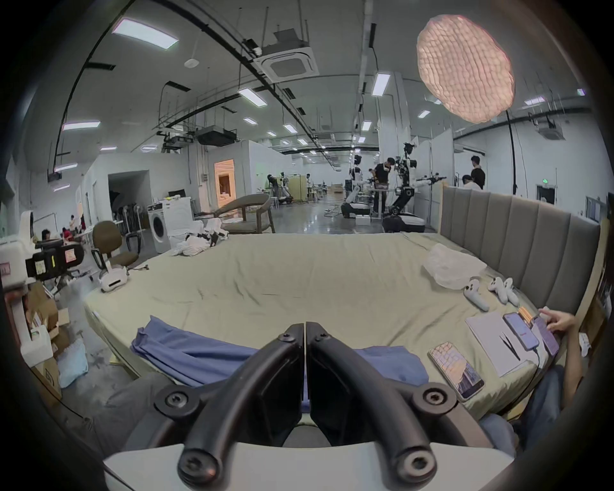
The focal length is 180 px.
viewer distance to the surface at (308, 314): 18.7 inches.
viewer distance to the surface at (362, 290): 22.5 inches.
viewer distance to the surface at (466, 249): 30.9 inches.
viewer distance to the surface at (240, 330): 16.4 inches.
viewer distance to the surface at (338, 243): 40.8 inches.
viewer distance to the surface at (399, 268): 27.2 inches.
